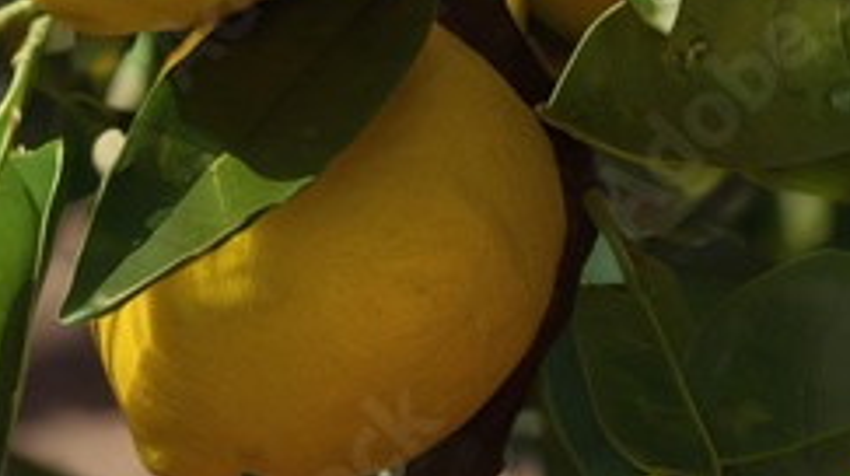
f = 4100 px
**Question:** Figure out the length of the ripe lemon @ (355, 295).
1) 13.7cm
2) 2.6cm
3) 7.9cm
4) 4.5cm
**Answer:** 3) 7.9cm

